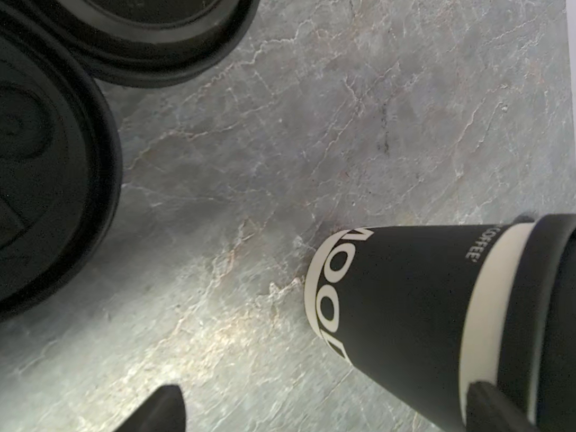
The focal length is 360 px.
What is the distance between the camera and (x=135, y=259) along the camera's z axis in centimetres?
14.2

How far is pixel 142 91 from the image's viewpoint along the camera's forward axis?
139mm

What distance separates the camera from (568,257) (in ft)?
0.330

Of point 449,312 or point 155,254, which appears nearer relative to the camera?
point 449,312

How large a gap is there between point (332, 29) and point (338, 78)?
0.078ft

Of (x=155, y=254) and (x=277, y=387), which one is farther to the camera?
(x=277, y=387)

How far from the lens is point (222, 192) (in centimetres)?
16.0

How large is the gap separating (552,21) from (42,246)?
0.479 metres

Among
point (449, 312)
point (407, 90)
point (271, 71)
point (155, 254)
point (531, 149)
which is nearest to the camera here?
point (449, 312)

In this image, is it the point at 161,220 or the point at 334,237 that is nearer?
the point at 161,220

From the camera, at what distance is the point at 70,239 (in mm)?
107

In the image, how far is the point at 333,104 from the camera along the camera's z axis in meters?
0.191

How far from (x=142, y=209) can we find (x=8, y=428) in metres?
0.075

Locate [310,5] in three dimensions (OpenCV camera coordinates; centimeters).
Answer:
(1.2, -10.1, 17.9)

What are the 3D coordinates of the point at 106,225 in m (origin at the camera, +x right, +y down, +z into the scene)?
(-0.057, 0.002, 0.120)

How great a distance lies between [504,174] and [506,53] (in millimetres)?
102

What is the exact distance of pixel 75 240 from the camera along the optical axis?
111 millimetres

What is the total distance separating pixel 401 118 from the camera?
22.4 centimetres

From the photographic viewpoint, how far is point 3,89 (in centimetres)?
9.7

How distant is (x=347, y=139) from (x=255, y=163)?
0.059 m

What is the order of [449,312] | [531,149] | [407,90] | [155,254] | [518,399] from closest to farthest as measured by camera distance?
[518,399] → [449,312] → [155,254] → [407,90] → [531,149]

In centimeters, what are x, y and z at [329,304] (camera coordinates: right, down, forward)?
(2.0, 3.8, 16.5)
